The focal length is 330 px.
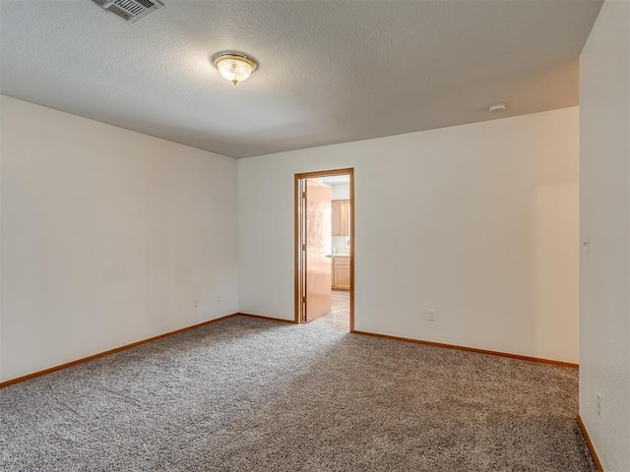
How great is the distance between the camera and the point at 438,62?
7.48 feet

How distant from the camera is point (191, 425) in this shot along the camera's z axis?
7.45ft

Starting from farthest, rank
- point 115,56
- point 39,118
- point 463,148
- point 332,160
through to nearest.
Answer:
point 332,160 → point 463,148 → point 39,118 → point 115,56

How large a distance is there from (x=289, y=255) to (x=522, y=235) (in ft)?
9.44

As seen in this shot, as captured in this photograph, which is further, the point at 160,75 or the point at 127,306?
the point at 127,306

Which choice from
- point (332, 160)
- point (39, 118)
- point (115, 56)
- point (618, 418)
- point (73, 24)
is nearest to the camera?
point (618, 418)

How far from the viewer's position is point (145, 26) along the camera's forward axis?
6.16 feet

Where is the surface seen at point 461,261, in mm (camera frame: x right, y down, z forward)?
(1606, 276, 3662)

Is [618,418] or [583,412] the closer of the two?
[618,418]

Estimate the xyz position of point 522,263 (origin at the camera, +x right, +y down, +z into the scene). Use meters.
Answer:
(2.09, 0.27, 3.37)

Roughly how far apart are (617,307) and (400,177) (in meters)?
2.69

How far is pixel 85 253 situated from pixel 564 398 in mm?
4468

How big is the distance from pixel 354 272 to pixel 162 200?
102 inches

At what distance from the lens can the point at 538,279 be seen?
3291mm

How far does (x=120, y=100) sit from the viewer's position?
292 centimetres

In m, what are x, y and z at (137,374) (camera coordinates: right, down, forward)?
(-1.65, 1.28, 3.09)

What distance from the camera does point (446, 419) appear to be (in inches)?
91.0

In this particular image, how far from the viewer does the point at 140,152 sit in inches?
154

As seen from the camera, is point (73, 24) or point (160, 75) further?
point (160, 75)

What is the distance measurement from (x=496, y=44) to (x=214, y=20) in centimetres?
170

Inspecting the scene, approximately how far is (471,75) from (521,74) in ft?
1.20

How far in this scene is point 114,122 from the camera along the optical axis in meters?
3.51

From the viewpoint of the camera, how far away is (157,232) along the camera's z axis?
4.10m
